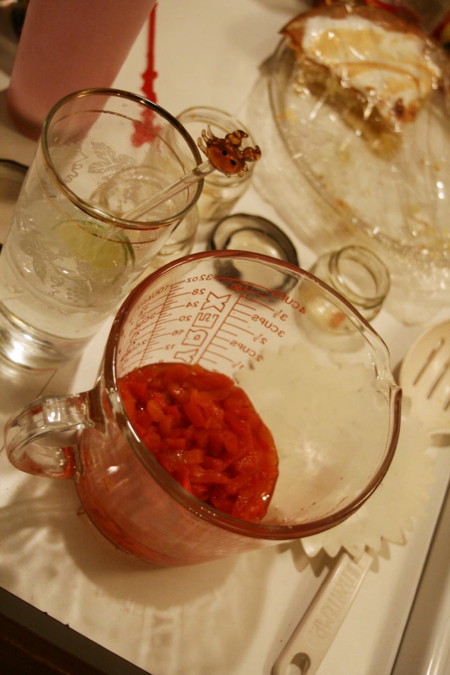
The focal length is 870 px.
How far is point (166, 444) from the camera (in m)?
0.443
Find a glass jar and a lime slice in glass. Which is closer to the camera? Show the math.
Glass jar: at (216, 181), depth ≈ 57.7 cm
Lime slice in glass: at (94, 244), depth ≈ 42.1 cm
Compare the depths: 42.1 < 57.7
Answer: lime slice in glass
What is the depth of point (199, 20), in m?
0.732
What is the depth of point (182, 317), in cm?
47.3
